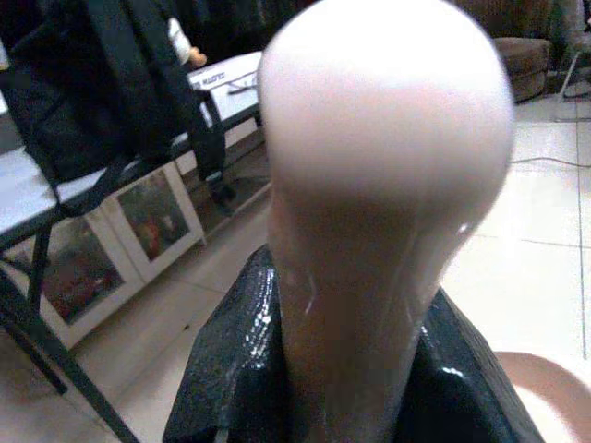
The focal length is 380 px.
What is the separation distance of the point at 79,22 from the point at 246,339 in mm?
559

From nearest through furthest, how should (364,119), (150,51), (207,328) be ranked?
1. (364,119)
2. (207,328)
3. (150,51)

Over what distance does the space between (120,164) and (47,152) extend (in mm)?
97

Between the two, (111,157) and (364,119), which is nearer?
(364,119)

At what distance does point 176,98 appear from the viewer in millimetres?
557

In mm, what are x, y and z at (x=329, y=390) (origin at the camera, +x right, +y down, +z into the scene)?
(5, 25, 56)

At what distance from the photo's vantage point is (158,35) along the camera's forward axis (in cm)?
52.8

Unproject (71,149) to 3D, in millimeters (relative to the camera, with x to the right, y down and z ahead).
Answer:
(-334, -106, 558)

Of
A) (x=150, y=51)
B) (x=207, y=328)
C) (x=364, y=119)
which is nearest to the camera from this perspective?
(x=364, y=119)

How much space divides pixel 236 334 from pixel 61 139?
0.604 metres

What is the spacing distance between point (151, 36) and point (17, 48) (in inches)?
6.67

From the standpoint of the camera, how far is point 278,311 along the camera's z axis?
0.204 feet

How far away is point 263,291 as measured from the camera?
2.57 inches

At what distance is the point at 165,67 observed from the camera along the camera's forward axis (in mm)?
540

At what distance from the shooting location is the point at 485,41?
60mm

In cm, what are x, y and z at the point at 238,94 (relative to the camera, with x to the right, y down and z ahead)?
(-14.2, -30.2, 90.8)

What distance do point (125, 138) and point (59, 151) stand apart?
0.304ft

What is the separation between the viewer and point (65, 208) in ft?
1.712

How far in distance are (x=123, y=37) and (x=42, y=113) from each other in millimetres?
160

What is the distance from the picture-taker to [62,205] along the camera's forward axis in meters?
0.519

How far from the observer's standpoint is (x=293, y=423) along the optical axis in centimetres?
6.5

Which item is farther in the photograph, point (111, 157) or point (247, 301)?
point (111, 157)

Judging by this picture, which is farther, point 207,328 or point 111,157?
point 111,157
